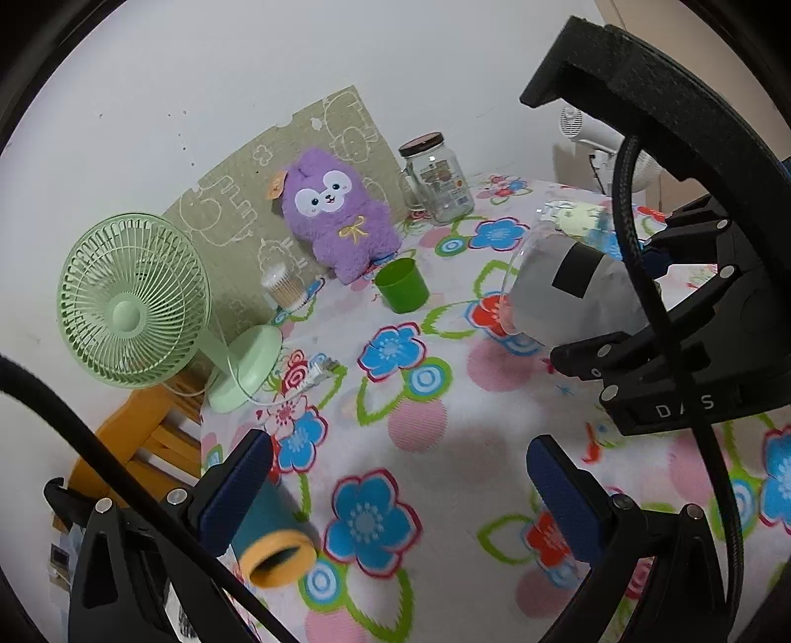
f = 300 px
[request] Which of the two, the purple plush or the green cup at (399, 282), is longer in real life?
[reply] the purple plush
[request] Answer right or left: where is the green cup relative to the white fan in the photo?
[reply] left
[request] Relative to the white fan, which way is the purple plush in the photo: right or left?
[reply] left
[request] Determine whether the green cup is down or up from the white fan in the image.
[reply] down
